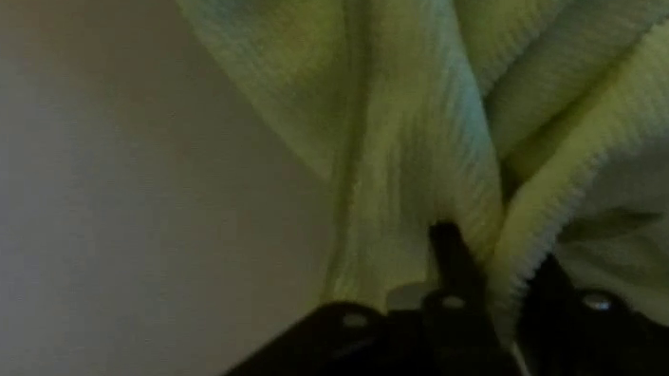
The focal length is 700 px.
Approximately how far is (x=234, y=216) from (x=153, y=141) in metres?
0.03

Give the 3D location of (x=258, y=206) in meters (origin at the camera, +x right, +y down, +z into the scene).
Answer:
(-0.020, 0.005, 0.189)

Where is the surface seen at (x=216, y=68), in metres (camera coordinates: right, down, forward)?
(-0.030, -0.030, 0.176)

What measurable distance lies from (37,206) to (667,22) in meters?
0.16

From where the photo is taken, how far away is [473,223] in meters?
0.15

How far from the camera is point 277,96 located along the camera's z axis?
154mm

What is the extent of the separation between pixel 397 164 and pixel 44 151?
97mm

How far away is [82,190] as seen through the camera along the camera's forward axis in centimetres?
18.9

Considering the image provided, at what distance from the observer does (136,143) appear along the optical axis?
0.18 m

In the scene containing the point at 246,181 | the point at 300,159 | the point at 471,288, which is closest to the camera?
the point at 471,288

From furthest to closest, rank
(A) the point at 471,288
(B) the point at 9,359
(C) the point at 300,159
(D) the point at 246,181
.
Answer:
(B) the point at 9,359 > (D) the point at 246,181 > (C) the point at 300,159 > (A) the point at 471,288

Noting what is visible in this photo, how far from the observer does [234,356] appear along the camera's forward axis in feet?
0.67

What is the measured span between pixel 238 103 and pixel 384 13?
5.3cm

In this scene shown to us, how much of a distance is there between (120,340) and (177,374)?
2.0cm

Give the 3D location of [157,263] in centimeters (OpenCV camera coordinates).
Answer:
(-4.9, 2.1, 19.5)

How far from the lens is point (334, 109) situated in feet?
0.51

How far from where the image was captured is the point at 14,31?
17.4cm

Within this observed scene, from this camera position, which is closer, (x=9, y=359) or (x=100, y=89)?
(x=100, y=89)

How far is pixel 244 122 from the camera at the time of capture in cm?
18.1

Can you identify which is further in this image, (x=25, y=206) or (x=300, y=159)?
(x=25, y=206)

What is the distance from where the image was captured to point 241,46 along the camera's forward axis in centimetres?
15.1

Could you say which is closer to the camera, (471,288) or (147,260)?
(471,288)
